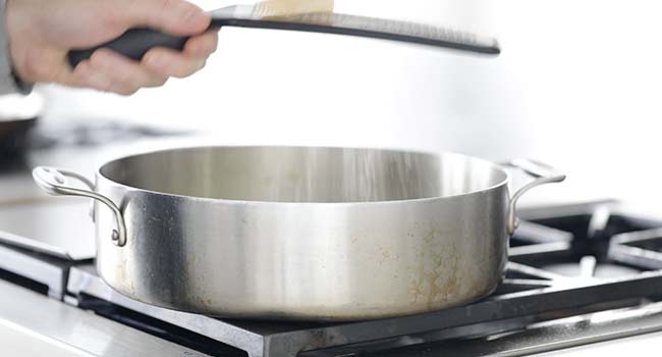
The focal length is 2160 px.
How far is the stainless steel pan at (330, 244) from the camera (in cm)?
154.4
